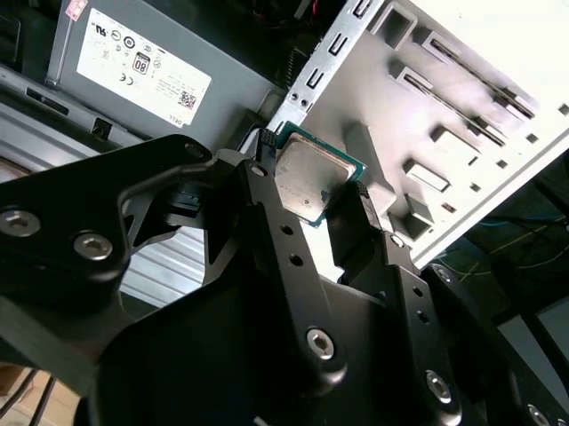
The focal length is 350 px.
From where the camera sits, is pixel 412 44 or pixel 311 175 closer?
pixel 311 175

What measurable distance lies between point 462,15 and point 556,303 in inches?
51.99

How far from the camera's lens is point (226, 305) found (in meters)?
0.073

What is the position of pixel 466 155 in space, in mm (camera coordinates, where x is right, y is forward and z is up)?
(207, 395, 63)

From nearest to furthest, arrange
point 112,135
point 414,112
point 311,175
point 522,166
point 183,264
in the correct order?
point 311,175
point 112,135
point 414,112
point 522,166
point 183,264

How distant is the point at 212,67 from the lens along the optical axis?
0.218m

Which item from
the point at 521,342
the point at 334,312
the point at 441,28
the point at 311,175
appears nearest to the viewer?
the point at 334,312

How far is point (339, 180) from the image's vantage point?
146 mm

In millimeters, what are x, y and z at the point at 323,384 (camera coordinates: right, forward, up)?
(7, 61, -30)

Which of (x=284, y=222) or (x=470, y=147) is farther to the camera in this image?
(x=470, y=147)

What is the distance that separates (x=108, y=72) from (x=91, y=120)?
0.034 metres

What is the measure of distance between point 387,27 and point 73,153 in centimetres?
39.2

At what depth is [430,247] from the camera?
0.495 meters

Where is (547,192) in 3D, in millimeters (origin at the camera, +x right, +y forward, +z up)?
(883, 1164, 64)

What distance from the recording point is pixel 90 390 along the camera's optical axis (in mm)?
54

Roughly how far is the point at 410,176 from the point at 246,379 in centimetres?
38.7

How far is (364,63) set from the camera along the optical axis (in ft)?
1.166

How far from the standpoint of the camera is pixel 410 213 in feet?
1.486

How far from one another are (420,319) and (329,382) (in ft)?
0.132

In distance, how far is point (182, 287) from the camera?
1.869 feet

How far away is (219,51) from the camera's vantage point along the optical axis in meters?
0.213

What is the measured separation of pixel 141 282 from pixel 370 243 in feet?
1.722

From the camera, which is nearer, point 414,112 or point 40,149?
point 414,112
